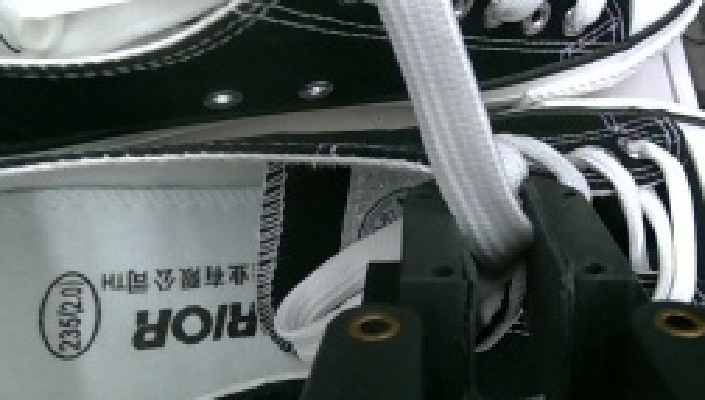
the spot at pixel (454, 339) range from camera: 7.6 cm
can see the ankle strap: no
the spot at pixel (412, 261) distance from viewpoint: 8.2 cm
flat white shoelace (x, y): (432, 74)
